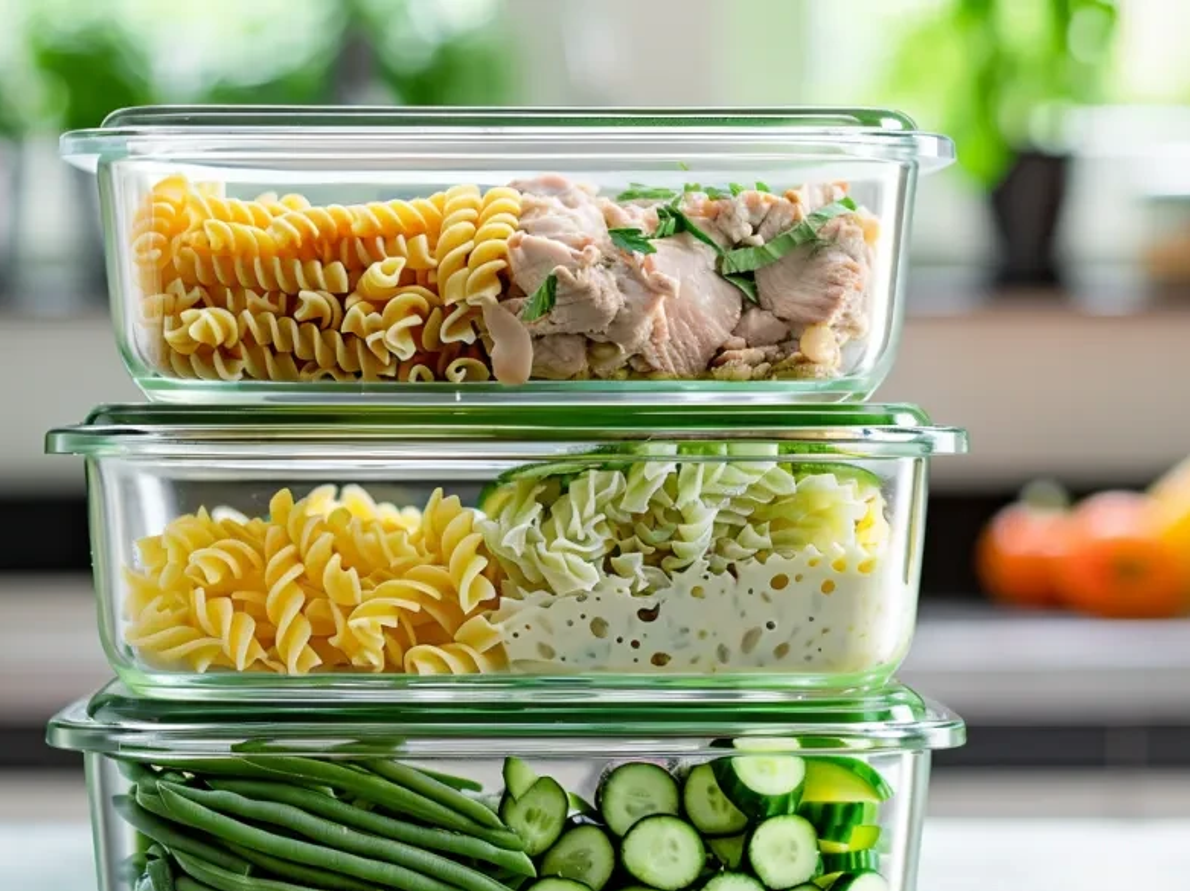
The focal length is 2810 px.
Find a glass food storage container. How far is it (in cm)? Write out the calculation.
Pixel: (505, 546)
Opposite edges: (92, 546), (916, 539)
Size in pixels = sqrt((916 - 92)^2 + (546 - 539)^2) = 824 px
Real size: about 19.7 cm
Distance = focal length * real size / size in pixels = 2810 * 19.7 / 824 = 67.2 cm
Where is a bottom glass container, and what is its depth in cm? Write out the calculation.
Pixel: (511, 836)
Opposite edges: (98, 836), (916, 836)
Size in pixels = 916 - 98 = 818 px
Real size: about 19.5 cm
Distance = focal length * real size / size in pixels = 2810 * 19.5 / 818 = 67.0 cm
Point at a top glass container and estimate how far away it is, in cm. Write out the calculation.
Pixel: (506, 250)
Opposite edges: (107, 250), (899, 250)
Size in pixels = 899 - 107 = 792 px
Real size: about 19.2 cm
Distance = focal length * real size / size in pixels = 2810 * 19.2 / 792 = 68.1 cm
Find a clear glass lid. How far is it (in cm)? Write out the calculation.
Pixel: (503, 428)
Opposite edges: (47, 440), (965, 434)
Size in pixels = sqrt((965 - 47)^2 + (440 - 434)^2) = 918 px
Real size: about 21.8 cm
Distance = focal length * real size / size in pixels = 2810 * 21.8 / 918 = 66.7 cm
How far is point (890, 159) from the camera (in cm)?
68.9
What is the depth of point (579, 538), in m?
0.663
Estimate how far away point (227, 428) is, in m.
0.668
